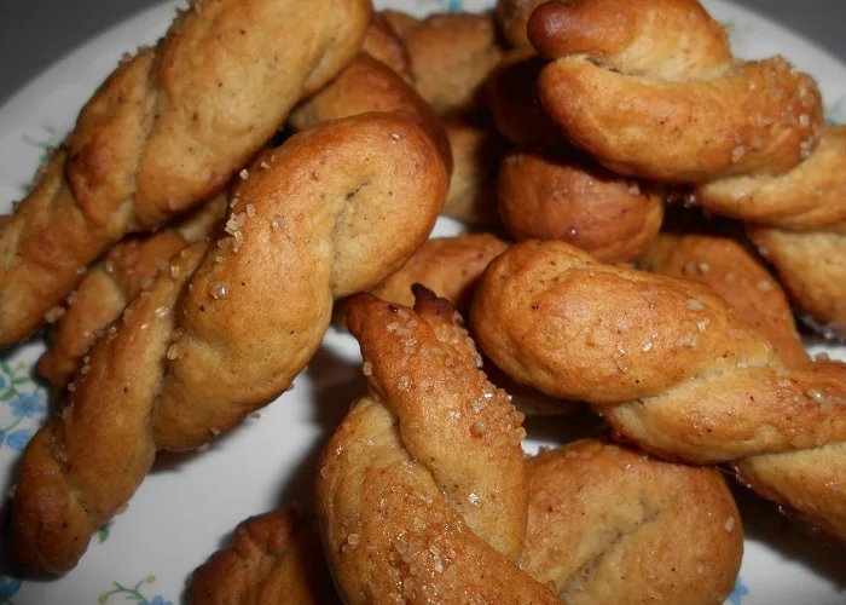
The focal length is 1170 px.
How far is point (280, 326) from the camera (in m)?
0.162
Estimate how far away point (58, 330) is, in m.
0.196
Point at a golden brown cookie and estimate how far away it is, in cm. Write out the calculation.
Pixel: (230, 320)
Edge pixels: (12, 541), (418, 127)
Size in pixels = √((418 - 12)² + (541 - 127)²) = 580 px
Real size ≈ 8.3 cm
Depth = focal length × real size / size in pixels = 1170 × 8.3 / 580 = 16.7 cm
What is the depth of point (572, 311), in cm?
16.4
